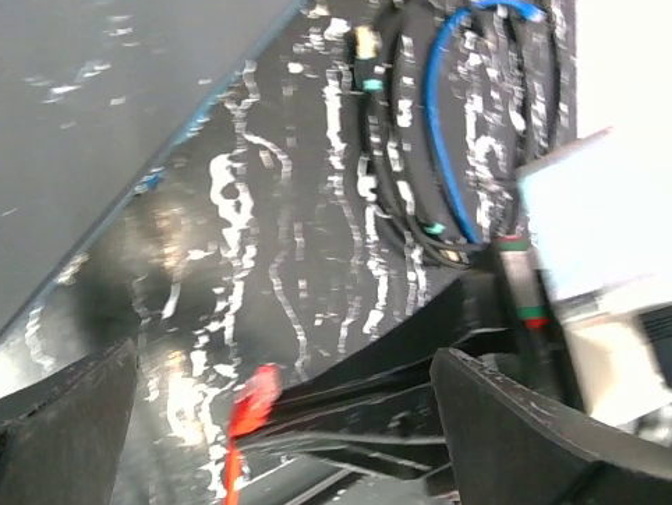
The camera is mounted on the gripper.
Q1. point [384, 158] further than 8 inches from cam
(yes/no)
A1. yes

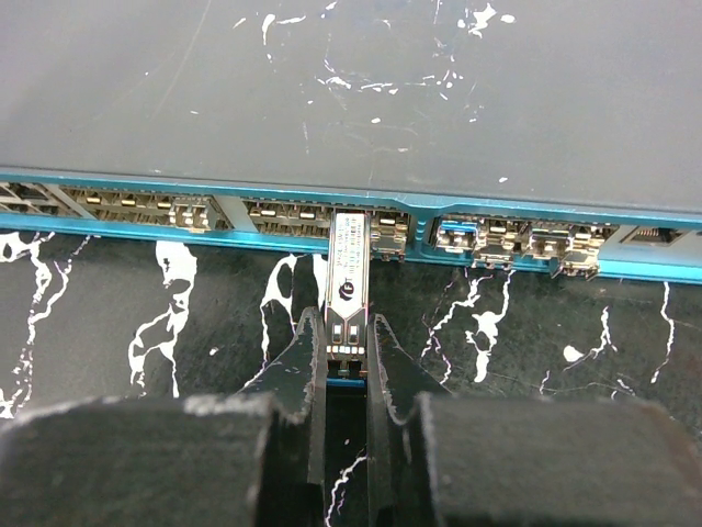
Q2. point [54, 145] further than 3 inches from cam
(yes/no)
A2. yes

